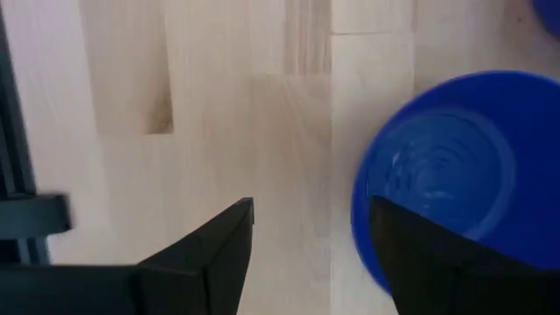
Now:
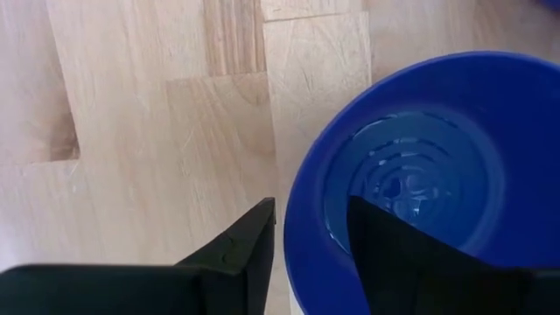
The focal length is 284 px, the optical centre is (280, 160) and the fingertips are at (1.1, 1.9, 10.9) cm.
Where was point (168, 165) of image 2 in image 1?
[244, 145]
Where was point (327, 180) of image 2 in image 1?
[368, 170]
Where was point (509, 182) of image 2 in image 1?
[519, 175]
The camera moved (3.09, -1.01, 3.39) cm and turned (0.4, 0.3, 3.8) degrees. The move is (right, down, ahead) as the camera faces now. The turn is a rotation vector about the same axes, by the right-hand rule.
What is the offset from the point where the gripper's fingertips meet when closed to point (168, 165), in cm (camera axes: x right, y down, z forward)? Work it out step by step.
Match in image 1: (244, 145)
Lens distortion: small
With the camera's turn undone = (244, 145) rotated by (-0.4, -0.3, -3.8) degrees = (242, 149)
Parallax in x = 242 - 168 = 74 px
Pixels from centre = 242 - 280 = -38 px
Depth = (focal length · move right - pixels from centre · move ahead) / parallax = (284 · 3.09 - (-38) · 3.39) / 74 = (877.56 - (-128.82)) / 74 = 1006.38 / 74 = 13.6 cm
Right of the camera = (x - centre x) · depth / focal length = (168 - 280) · 13.6 / 284 = -5.4 cm
Down from the camera = (y - centre y) · depth / focal length = (165 - 160) · 13.6 / 284 = 0.2 cm
From the fingertips = (right, down, depth) - fingertips = (-5.4, 0.2, 13.6) - (1.1, 1.9, 10.9) = (-6.5, -1.7, 2.7) cm
Between the fingers? no
